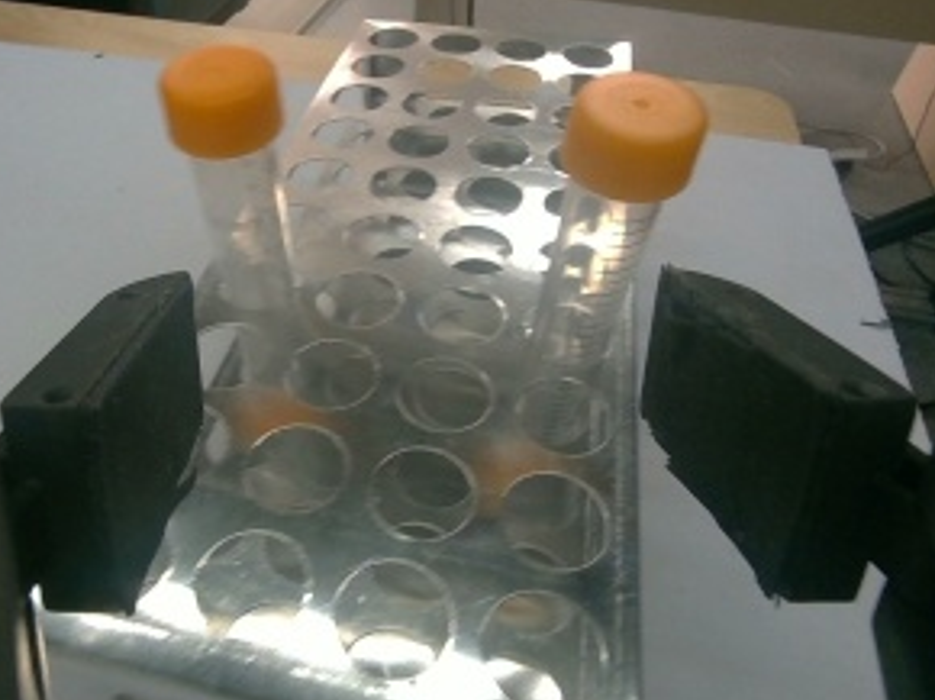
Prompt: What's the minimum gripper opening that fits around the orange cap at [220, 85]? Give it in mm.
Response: 20 mm

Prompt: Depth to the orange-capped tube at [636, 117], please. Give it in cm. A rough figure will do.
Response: 11 cm

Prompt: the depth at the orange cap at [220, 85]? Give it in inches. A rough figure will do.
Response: 5 in

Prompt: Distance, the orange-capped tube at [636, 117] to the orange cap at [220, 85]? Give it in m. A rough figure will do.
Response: 0.07 m

